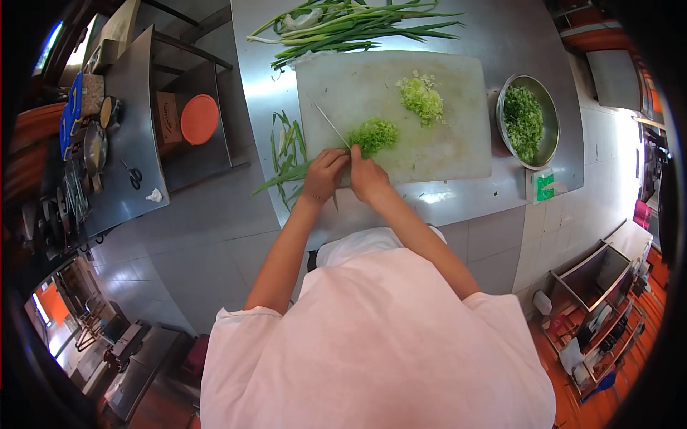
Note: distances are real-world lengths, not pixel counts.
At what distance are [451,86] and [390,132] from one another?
20.6cm

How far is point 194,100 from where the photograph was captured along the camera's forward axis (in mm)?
989

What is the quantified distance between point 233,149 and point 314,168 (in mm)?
948

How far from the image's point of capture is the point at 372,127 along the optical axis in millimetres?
461

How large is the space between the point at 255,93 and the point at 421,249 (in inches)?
20.51

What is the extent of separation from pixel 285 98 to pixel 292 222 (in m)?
0.301

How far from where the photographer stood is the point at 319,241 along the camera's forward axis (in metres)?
0.638

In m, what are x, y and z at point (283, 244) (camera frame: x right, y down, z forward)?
(-0.112, 0.058, 0.411)

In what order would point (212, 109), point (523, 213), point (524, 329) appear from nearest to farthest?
1. point (524, 329)
2. point (212, 109)
3. point (523, 213)

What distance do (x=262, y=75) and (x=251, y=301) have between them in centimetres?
51.7

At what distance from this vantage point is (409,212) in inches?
14.58

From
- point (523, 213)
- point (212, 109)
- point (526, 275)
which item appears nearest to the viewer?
point (212, 109)

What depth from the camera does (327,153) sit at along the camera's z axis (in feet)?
1.453

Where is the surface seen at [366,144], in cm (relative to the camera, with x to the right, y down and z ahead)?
(5.7, -15.7, 47.9)

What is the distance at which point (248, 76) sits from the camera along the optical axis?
0.450m

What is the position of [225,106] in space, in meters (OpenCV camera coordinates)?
(-0.673, -0.622, 1.036)

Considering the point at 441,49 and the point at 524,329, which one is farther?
the point at 441,49

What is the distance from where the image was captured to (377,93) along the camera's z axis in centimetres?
44.0

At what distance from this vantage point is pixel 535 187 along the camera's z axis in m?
0.456

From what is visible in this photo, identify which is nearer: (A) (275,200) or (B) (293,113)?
(B) (293,113)

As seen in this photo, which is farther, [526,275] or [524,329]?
[526,275]

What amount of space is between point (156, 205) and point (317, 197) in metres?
0.649

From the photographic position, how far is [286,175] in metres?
0.522
